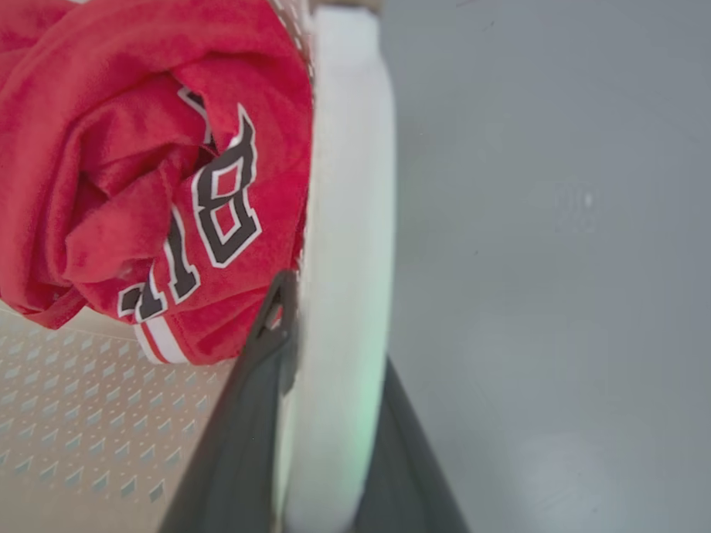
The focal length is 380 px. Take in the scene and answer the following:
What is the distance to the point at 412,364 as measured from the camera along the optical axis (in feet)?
0.795

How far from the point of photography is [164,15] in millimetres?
119

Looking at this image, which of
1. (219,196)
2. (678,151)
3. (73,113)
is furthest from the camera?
(678,151)

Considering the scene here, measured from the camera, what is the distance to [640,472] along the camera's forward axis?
0.842 ft

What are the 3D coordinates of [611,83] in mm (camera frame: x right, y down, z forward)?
(121, -87, 192)

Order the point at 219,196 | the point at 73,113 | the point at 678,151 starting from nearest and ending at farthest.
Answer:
the point at 73,113, the point at 219,196, the point at 678,151

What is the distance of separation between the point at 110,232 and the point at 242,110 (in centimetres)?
6.9

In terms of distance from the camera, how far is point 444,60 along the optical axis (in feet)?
0.621

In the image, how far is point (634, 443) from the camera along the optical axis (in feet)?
0.836

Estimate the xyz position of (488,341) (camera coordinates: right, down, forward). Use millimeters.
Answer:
(76, 44, 237)

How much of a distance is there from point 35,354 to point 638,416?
37.7 cm

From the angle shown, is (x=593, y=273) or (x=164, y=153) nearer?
(x=164, y=153)

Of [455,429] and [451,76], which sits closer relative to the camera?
[451,76]

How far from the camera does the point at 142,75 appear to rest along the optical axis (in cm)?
12.0

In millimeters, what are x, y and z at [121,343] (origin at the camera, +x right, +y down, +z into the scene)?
(-154, 51, 234)

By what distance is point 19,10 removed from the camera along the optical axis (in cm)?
11.4

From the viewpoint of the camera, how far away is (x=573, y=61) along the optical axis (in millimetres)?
189

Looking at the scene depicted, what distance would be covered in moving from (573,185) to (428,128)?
0.262 ft

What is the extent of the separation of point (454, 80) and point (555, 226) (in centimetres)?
9.3

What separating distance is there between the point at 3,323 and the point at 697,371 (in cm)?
43.8

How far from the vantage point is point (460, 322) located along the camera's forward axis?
23.3 cm

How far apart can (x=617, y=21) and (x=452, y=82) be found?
7.7 centimetres
